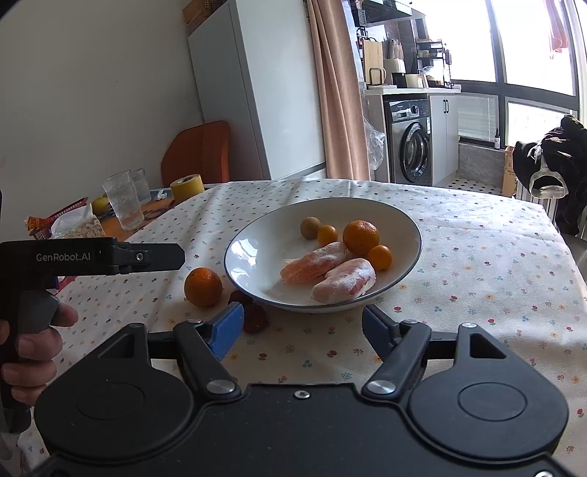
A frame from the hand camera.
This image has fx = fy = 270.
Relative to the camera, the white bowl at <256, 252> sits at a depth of 32.1cm.
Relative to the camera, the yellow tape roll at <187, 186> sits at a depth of 59.8cm.
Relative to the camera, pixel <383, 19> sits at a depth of 167.6cm.
